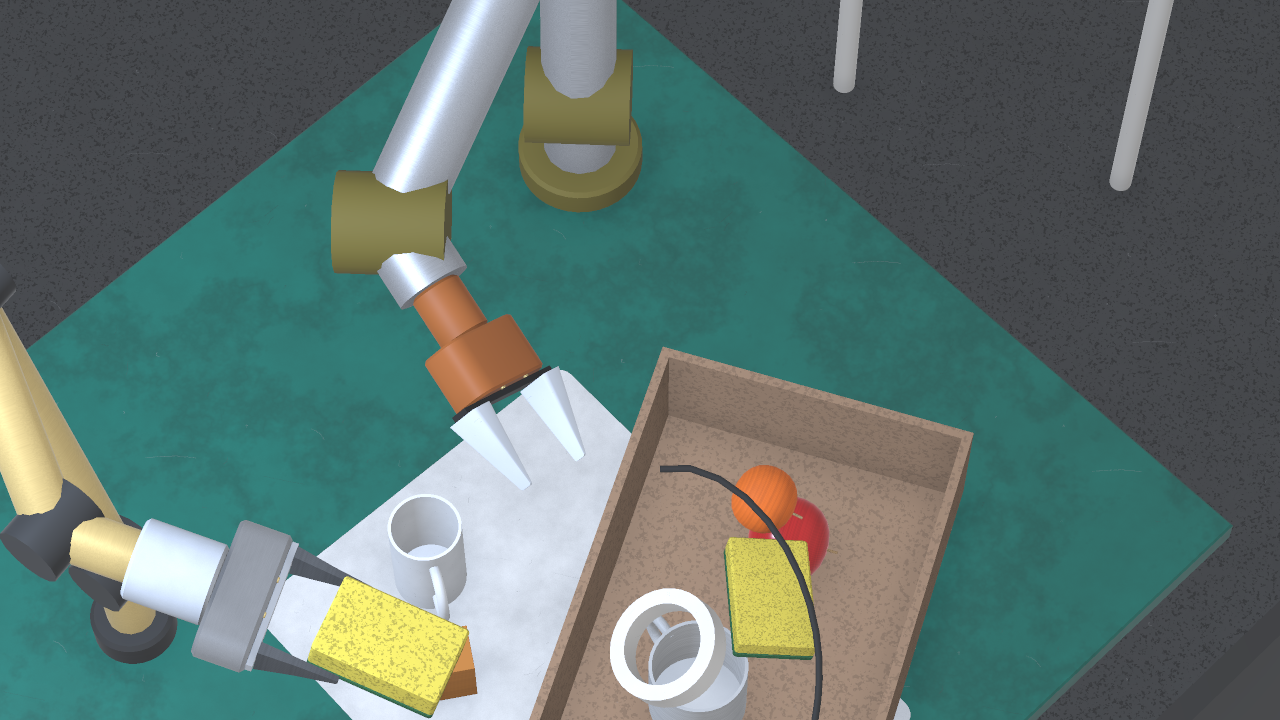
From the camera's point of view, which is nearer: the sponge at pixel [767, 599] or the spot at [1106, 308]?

the sponge at pixel [767, 599]

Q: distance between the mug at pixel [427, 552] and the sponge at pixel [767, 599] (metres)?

~0.35 m

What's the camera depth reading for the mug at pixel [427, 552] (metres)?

~3.34 m

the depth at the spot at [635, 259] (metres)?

~3.49 m

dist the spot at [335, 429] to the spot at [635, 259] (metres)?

~0.34 m

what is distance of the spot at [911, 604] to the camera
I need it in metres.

~3.18 m

